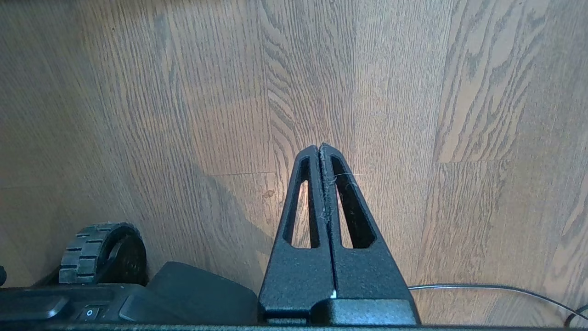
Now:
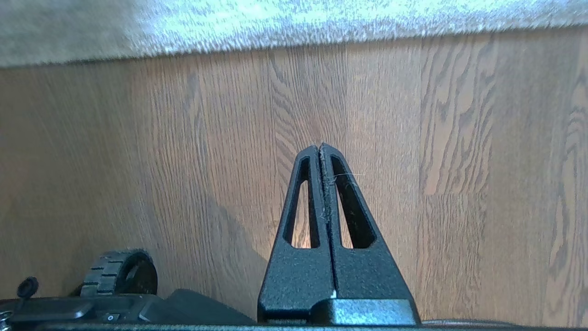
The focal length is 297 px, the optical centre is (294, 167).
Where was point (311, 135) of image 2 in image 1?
[311, 94]
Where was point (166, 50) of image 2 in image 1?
out of view
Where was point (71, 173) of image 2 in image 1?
[30, 140]
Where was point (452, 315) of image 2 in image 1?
[453, 280]
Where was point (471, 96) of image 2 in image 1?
[509, 45]
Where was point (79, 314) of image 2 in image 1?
[52, 313]
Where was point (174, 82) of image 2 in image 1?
[138, 26]
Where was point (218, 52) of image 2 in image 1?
out of view
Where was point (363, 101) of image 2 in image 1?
[375, 52]
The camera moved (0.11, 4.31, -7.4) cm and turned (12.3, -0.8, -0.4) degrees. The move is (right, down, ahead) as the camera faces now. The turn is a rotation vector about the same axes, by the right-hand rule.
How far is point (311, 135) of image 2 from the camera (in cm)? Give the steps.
In image 1: (311, 94)
Lens distortion: small
Corrected for the turn = (311, 94) rotated by (-12.3, 0.8, 0.4) degrees = (315, 159)
Shift in y = 159 - 135 = 24 px
Pixels from centre = 159 - 167 = -8 px
Depth = (focal length * move down - pixels from centre * move ahead) / shift = (297 * 4.31 - (-8) * (-7.4)) / 24 = (1280.07 - 59.2) / 24 = 1220.87 / 24 = 50.9 cm
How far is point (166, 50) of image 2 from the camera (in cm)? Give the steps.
In image 1: out of view, so can't triangulate
Depth ~ 47.7 cm
